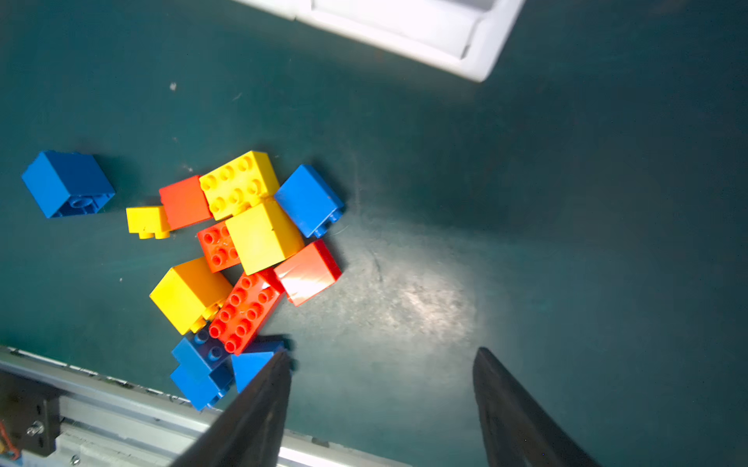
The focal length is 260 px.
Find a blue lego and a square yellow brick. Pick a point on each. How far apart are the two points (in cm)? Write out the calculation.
Blue lego: at (66, 180), depth ≈ 20.4 cm
Square yellow brick: at (190, 292), depth ≈ 19.3 cm
Offset in the image plane ≈ 13.1 cm
Depth offset = 20.4 − 19.3 = 1.1 cm
Straight-line distance = √(offset in the image plane² + depth offset²) = √(13.1² + 1.1²) = 13.1 cm
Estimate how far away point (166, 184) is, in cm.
22.2
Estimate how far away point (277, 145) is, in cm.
20.2
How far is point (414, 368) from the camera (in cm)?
20.3
